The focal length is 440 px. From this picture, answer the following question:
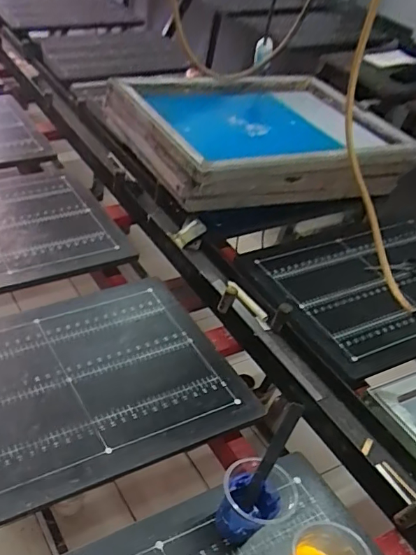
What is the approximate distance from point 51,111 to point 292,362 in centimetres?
99.7

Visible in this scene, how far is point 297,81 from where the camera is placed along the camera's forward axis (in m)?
1.464

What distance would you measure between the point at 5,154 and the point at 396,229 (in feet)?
3.322

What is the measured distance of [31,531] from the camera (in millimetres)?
1118

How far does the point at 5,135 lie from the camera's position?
1.320 metres

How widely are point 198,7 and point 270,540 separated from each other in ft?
7.661

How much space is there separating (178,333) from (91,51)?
1280 millimetres

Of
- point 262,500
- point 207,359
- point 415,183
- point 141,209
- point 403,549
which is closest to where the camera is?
point 262,500

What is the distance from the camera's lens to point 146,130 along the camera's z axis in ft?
3.735

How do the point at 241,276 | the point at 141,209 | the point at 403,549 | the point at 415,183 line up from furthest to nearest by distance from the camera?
the point at 415,183
the point at 141,209
the point at 241,276
the point at 403,549

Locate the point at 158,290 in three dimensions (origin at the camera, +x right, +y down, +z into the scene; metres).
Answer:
(-0.109, 0.039, 0.939)

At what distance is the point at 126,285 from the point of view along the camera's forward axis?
934 millimetres

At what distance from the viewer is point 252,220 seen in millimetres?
1181

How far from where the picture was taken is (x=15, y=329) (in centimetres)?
78.6

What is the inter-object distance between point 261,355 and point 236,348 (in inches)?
2.33

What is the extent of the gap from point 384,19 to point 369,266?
139.2 cm

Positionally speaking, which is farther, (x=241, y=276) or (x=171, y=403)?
(x=241, y=276)

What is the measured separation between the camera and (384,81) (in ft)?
6.494

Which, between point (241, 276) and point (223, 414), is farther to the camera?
point (241, 276)

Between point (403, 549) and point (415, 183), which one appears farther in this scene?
point (415, 183)

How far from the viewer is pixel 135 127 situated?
46.42 inches

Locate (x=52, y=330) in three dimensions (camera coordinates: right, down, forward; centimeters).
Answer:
(-29.5, 10.1, 80.7)

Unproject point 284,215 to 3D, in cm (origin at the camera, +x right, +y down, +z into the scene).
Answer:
(15.7, -10.8, 121.0)
